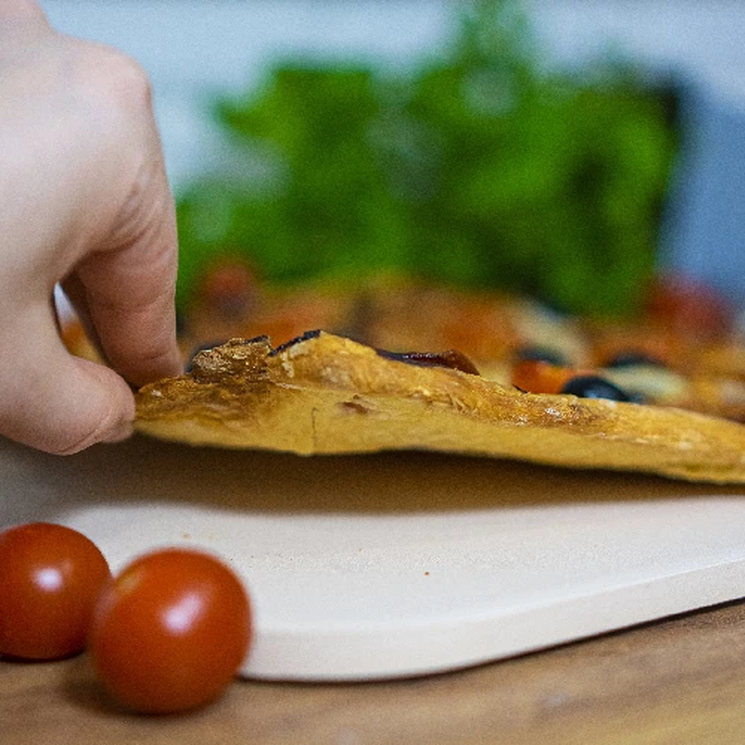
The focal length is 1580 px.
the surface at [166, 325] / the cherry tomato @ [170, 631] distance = 68mm
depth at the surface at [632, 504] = 347mm
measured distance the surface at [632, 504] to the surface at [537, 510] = 22mm
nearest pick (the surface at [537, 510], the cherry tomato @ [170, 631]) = the cherry tomato @ [170, 631]
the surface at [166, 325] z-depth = 307mm
